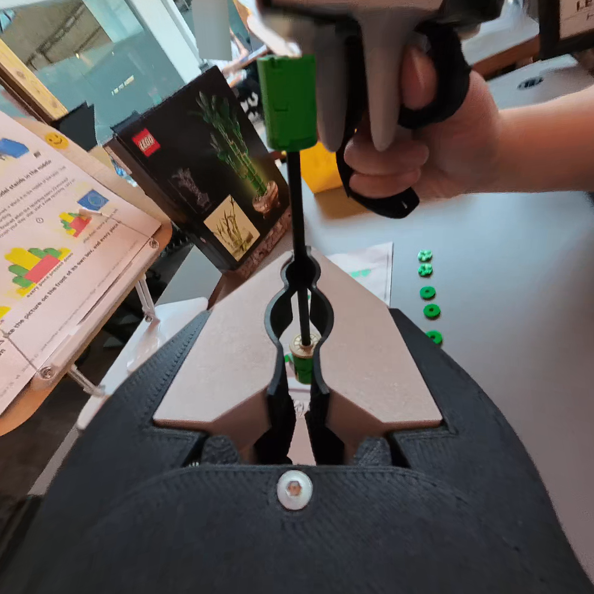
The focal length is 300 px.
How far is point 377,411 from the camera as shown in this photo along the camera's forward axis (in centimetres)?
6.7

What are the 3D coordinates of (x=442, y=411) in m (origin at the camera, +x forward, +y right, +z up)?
(0.067, 0.032, -0.025)

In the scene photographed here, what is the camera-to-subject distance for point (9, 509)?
1582 millimetres

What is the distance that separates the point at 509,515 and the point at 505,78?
74.0 centimetres

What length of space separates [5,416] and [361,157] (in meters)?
0.386

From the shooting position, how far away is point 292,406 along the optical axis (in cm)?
29.7

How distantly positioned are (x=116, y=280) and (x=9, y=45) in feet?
17.187

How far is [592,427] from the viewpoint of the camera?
0.199m

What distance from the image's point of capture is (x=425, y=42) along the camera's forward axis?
0.111 metres

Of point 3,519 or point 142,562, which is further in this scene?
point 3,519

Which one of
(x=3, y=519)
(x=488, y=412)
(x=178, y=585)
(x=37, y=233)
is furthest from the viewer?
(x=3, y=519)

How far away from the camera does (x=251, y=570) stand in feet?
0.147

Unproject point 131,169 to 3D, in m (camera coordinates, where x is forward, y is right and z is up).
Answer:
(0.398, -0.220, 0.171)

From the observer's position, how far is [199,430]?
66 mm

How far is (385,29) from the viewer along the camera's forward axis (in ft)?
0.288

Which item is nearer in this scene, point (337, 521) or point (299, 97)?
point (337, 521)

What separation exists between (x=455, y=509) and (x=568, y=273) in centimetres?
31.4

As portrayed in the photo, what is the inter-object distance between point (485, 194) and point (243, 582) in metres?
0.448

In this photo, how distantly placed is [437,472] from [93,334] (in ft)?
1.310

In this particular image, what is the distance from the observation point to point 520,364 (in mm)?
241

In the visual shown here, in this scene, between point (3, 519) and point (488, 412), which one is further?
point (3, 519)

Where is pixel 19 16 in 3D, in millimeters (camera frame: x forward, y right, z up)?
(3495, -3313, 3366)

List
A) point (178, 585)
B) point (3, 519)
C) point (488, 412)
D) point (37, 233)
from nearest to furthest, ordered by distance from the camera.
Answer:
point (178, 585) < point (488, 412) < point (37, 233) < point (3, 519)
